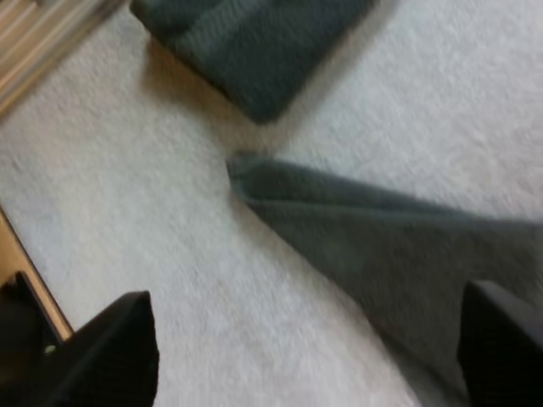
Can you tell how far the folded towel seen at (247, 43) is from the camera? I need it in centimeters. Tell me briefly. It's 35.8 cm away.
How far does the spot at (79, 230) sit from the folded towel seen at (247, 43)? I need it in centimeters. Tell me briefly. I get 19.0 cm.
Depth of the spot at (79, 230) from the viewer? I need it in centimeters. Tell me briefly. That's 40.1 cm.
